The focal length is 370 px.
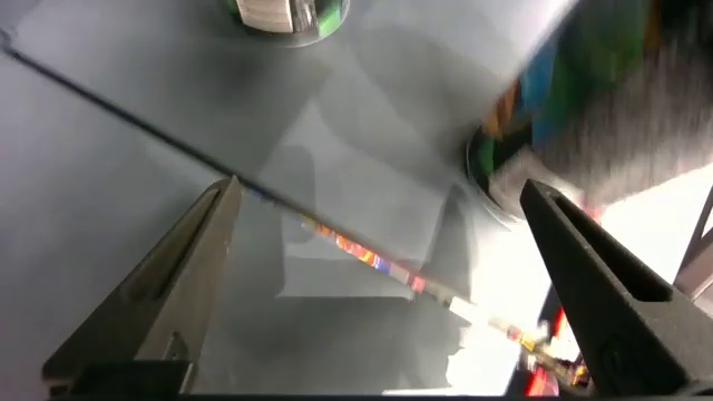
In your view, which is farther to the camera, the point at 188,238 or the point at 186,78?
the point at 186,78

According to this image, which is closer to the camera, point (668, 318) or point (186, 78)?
point (668, 318)

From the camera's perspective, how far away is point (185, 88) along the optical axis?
0.598 ft

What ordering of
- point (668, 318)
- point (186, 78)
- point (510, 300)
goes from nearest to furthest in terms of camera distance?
point (668, 318) < point (510, 300) < point (186, 78)

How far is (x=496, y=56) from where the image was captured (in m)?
0.20

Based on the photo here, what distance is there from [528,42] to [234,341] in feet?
0.68

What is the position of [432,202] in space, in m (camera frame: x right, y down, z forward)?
(0.036, -0.004, 0.169)

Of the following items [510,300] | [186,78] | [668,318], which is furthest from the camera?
[186,78]

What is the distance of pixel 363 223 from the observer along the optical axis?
0.17 m

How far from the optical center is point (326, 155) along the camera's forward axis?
17.5 cm

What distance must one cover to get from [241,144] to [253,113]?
0.02 m

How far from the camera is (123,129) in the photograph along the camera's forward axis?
175 mm

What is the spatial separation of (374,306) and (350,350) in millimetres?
20

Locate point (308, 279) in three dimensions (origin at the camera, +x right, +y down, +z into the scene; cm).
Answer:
(-1.9, 2.9, 15.8)

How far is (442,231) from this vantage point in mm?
165

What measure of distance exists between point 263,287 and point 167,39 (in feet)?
0.46

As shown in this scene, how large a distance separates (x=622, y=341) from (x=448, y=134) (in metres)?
0.12

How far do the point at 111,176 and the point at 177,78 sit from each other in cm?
5.7

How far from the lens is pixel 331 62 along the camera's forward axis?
190mm

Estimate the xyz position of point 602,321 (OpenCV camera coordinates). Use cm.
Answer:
(5.9, 2.6, 8.7)

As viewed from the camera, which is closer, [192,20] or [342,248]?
[342,248]

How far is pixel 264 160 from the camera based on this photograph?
173 mm

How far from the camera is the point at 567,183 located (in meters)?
0.12
